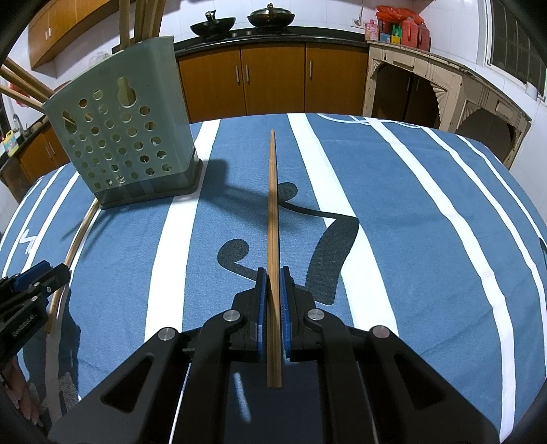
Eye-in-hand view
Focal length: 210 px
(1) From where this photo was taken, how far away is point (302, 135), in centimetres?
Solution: 25.2
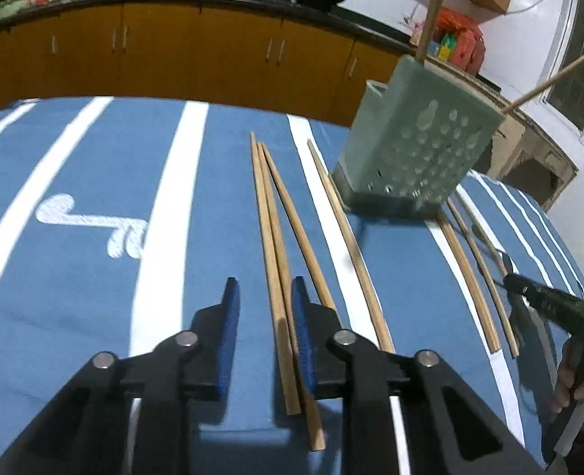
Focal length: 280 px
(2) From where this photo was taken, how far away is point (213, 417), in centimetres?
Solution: 11.1
